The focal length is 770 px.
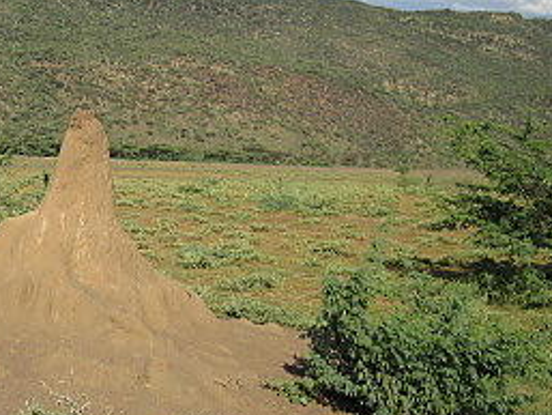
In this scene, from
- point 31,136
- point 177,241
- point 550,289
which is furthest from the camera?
point 31,136

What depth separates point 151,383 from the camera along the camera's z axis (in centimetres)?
911

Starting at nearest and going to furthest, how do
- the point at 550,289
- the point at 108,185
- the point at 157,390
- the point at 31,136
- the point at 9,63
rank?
1. the point at 157,390
2. the point at 108,185
3. the point at 550,289
4. the point at 31,136
5. the point at 9,63

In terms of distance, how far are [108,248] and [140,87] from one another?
66.7m

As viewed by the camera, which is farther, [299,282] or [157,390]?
[299,282]

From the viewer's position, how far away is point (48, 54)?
74507 millimetres

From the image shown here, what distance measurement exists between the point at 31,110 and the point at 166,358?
188 ft

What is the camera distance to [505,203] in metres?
19.1

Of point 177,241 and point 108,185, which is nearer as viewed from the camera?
point 108,185

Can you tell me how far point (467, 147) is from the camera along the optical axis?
19.1 meters

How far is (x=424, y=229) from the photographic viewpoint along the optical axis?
2964 centimetres

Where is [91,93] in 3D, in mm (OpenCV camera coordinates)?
(-17561, -10888, 71492)

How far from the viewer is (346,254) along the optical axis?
73.1 feet

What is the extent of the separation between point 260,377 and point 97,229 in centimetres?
295

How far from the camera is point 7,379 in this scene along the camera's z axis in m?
8.77

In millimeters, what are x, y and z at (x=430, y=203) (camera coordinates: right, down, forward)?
(7012, -240, 38819)

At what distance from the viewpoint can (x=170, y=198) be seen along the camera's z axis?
112 feet

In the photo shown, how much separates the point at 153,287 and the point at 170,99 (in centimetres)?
6558

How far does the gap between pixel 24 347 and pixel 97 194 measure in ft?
8.00

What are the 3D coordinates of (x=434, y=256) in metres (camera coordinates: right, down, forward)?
(4.32, 1.38, 23.37)

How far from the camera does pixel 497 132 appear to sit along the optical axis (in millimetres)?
20151

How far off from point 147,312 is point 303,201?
79.1ft

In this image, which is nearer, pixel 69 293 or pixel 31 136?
pixel 69 293
